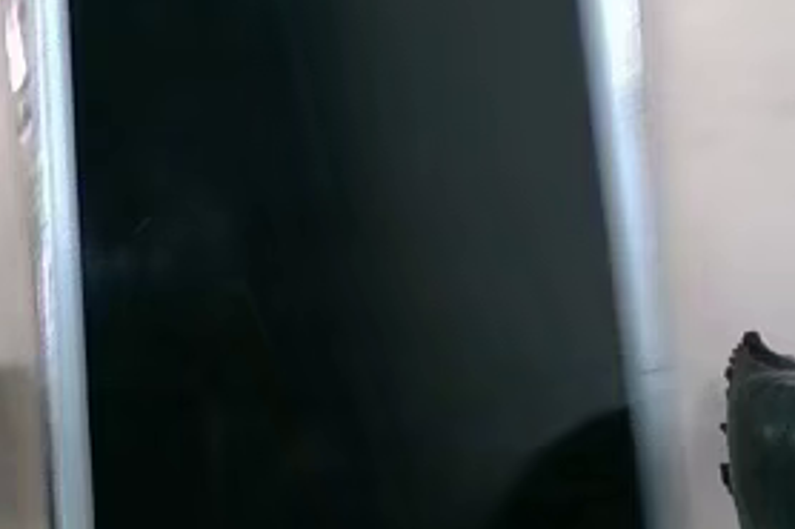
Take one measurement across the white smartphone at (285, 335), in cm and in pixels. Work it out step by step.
Actual span ~ 6.1 cm
Endpoints: (43, 348), (657, 317)
Span in the image = sqrt((657 - 43)**2 + (348 - 317)**2) = 615 px
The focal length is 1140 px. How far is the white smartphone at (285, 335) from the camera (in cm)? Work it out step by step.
Depth = focal length * actual span / span in the image = 1140 * 6.1 / 615 = 11.3 cm
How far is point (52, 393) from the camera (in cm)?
10.3
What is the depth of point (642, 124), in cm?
11.7
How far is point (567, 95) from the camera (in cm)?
11.5
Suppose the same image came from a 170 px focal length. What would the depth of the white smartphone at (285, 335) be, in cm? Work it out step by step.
Depth = focal length * actual span / span in the image = 170 * 6.1 / 615 = 1.7 cm
